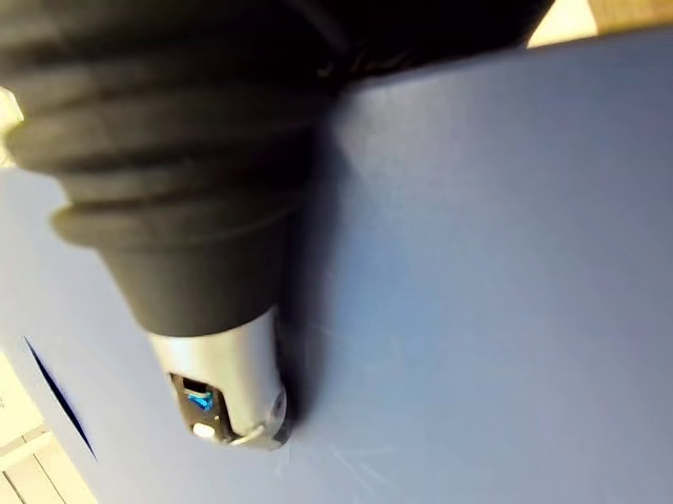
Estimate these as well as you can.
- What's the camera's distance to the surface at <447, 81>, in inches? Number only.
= 1.9
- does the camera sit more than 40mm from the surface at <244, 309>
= Yep.
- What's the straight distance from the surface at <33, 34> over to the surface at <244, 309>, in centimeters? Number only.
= 5.7
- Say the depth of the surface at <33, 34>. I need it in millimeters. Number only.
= 45
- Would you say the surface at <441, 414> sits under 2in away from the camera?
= Nope.
